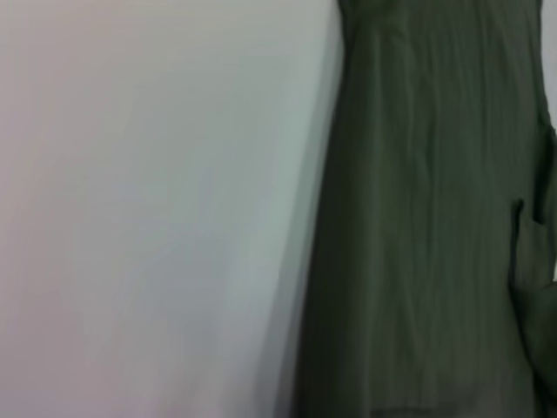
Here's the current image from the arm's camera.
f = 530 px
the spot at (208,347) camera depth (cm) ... 16.3
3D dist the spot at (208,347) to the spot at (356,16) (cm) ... 18.8
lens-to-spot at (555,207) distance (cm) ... 60.1
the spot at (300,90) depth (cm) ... 22.2
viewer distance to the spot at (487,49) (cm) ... 46.9
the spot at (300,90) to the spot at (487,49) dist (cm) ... 31.7
